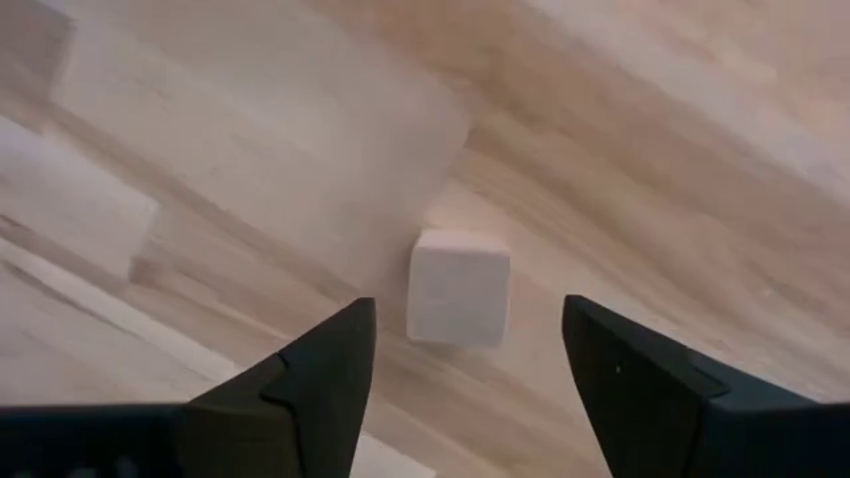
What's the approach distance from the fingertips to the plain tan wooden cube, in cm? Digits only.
1.7
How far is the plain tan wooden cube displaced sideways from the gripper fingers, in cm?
left by 0.3
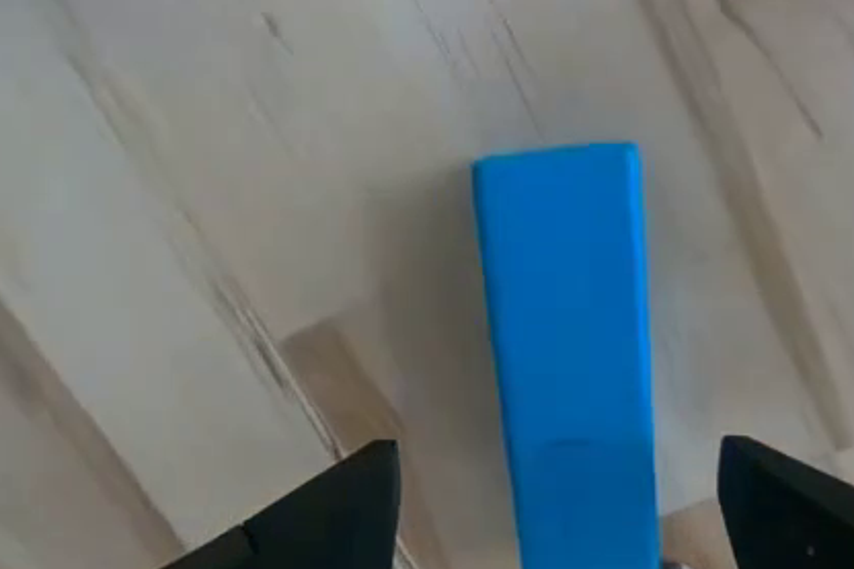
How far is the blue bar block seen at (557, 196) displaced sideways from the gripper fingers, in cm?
left by 0.3
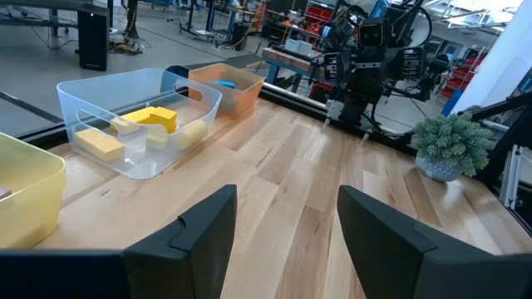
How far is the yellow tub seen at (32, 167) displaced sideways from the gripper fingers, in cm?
left by 21.8
